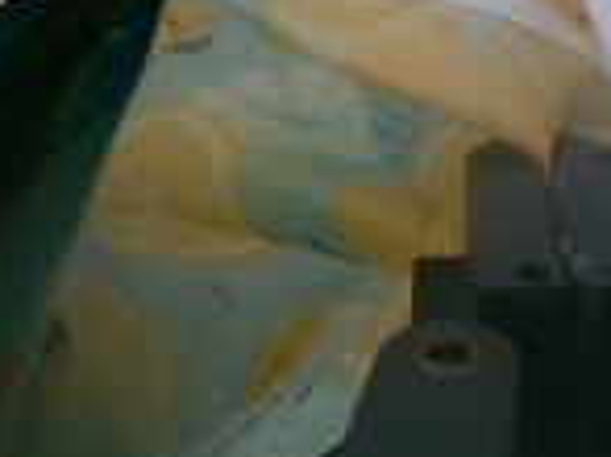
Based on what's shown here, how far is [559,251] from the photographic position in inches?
3.29

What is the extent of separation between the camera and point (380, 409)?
0.064 meters

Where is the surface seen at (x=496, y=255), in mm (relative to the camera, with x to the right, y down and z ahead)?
(18, 3, 83)

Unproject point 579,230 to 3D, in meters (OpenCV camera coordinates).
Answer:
(0.027, 0.000, 0.086)

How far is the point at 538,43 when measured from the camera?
117 mm

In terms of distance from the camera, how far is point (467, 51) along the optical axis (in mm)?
113

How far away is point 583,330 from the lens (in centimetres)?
7.8

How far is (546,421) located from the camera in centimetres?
8.0

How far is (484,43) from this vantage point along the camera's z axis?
0.114 metres

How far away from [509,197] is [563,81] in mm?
33

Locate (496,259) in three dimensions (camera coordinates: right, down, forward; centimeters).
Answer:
(1.8, 0.3, 8.2)

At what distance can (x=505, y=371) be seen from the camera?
0.066 m

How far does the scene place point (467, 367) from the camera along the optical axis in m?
0.067
